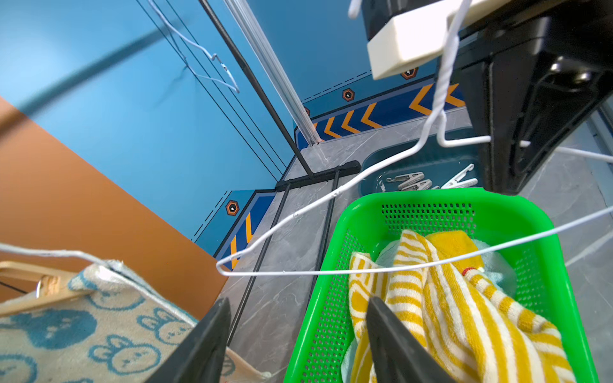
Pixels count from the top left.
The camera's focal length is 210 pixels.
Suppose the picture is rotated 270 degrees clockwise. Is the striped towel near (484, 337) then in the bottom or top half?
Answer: top
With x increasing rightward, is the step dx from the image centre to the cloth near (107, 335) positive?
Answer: no
